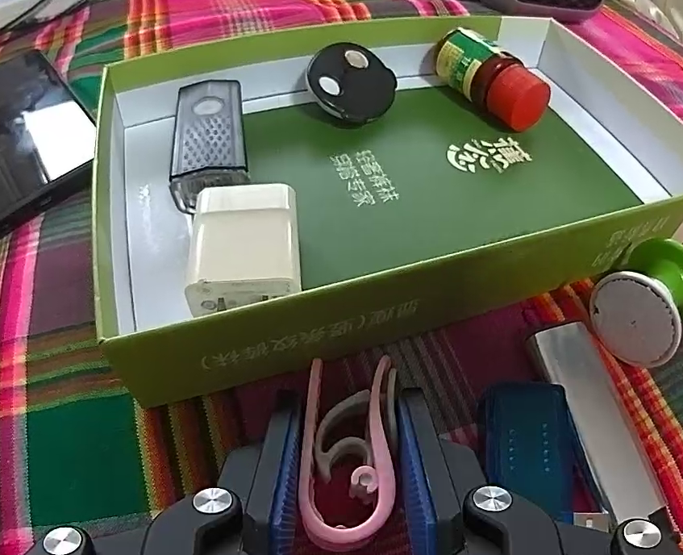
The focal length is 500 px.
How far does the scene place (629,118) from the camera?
21.0 centimetres

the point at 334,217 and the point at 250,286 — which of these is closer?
the point at 250,286

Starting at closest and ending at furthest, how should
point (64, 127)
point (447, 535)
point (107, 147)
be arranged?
1. point (447, 535)
2. point (107, 147)
3. point (64, 127)

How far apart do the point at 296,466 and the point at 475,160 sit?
0.493 ft

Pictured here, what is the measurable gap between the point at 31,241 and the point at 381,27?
181 millimetres

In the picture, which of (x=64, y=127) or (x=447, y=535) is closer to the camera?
(x=447, y=535)

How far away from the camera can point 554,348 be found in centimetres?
13.7

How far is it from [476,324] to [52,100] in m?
0.225

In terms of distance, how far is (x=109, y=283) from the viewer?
12.1 centimetres

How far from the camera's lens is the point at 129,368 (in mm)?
109

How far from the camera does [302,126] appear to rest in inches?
8.22

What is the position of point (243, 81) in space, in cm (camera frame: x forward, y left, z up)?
(21.2, 4.5, 8.9)

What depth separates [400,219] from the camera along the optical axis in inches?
6.88

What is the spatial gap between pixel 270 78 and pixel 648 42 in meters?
0.349

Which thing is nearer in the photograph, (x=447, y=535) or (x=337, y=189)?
(x=447, y=535)

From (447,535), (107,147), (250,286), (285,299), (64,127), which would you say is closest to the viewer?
(447,535)

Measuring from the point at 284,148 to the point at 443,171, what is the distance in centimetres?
6.6

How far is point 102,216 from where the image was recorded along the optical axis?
133 mm

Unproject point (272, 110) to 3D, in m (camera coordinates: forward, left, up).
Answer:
(0.216, 0.031, 0.076)

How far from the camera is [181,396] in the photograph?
127 mm

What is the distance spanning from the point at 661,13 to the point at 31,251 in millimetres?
668

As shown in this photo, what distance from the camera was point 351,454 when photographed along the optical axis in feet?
0.398

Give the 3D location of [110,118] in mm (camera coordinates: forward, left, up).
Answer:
(175, 92, 63)
